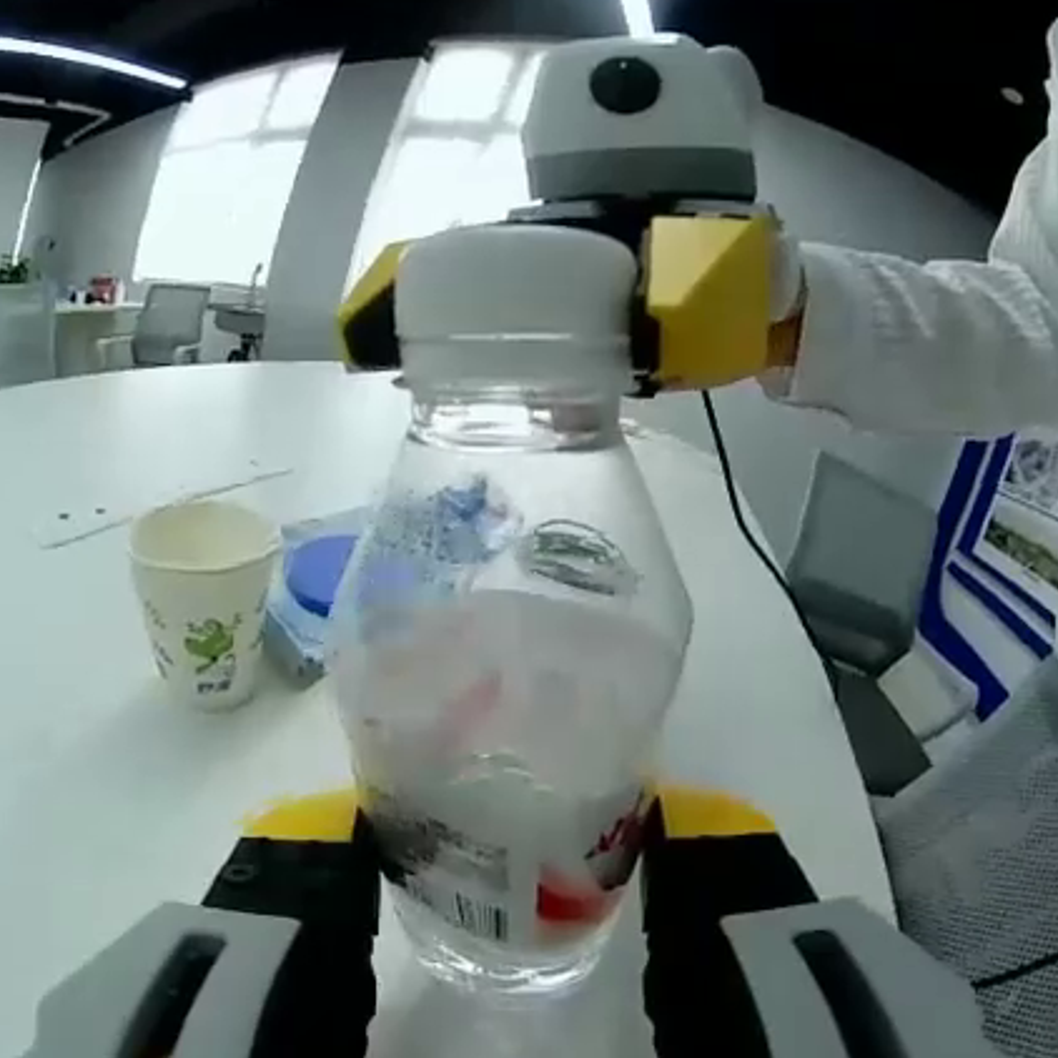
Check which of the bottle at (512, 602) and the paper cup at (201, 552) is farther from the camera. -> paper cup
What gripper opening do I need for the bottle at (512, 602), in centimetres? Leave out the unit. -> 5.0
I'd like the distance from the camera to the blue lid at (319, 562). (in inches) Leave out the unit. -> 13.6
